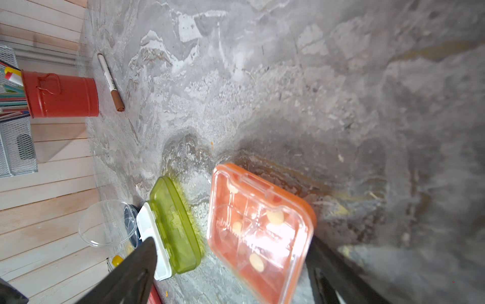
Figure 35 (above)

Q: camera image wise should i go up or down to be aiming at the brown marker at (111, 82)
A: Up.
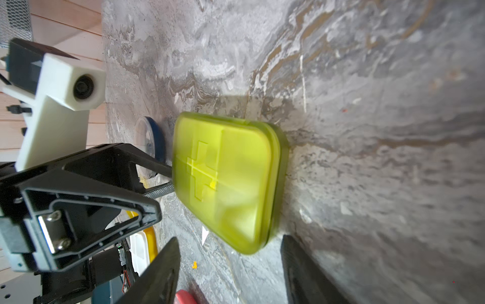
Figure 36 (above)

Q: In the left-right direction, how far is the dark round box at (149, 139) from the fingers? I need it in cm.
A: Left by 10.2 centimetres.
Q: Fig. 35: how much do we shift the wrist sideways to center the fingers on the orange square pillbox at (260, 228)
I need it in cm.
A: Right by 1.5 centimetres.
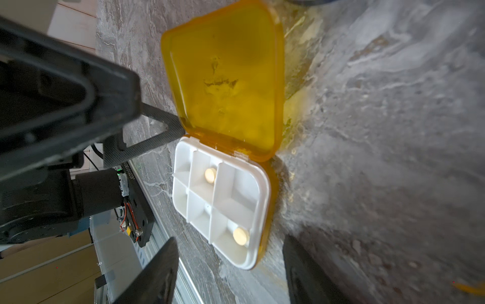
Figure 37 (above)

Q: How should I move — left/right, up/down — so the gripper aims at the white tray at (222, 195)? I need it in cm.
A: Left by 0.8 centimetres, then up by 0.8 centimetres.
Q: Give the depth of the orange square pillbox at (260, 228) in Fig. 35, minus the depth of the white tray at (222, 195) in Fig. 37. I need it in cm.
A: -2.2 centimetres.
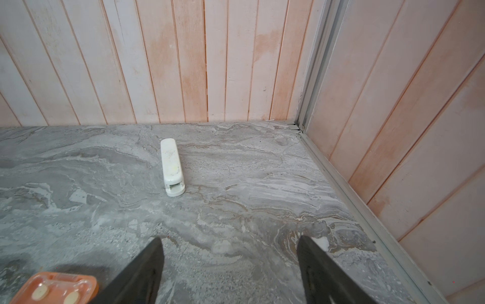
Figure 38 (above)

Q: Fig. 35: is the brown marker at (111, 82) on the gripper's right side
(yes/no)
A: No.
